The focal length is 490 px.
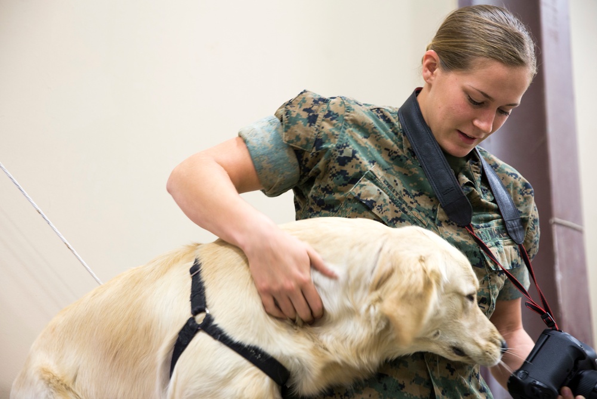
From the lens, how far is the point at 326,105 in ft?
3.88

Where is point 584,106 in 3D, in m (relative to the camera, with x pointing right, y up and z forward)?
(1.86, 0.61, 3.21)

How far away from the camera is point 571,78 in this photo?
9.38ft

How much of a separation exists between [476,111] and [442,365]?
610 millimetres

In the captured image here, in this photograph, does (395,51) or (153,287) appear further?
(395,51)

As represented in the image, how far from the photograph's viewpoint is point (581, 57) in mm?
3219

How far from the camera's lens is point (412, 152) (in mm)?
1231

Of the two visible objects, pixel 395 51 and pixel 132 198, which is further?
pixel 395 51

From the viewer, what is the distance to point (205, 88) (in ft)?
6.54

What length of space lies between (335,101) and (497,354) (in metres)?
0.68

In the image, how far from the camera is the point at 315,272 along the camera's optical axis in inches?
37.8

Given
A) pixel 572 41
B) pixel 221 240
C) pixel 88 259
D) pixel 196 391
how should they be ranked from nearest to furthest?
pixel 196 391, pixel 221 240, pixel 88 259, pixel 572 41

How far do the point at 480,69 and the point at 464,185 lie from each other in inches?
11.2

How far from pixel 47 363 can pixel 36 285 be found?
0.59m

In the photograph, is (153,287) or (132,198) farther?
(132,198)

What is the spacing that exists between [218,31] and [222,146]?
106cm

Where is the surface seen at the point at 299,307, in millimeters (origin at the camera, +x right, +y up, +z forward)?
(3, -203, 925)

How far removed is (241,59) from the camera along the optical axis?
6.89ft

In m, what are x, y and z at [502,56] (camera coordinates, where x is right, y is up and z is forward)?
(0.48, 0.34, 1.16)

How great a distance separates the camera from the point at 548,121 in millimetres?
2697

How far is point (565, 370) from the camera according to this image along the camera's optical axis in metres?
1.15

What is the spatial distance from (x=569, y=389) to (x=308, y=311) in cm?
68

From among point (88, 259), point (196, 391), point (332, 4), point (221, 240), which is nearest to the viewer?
point (196, 391)
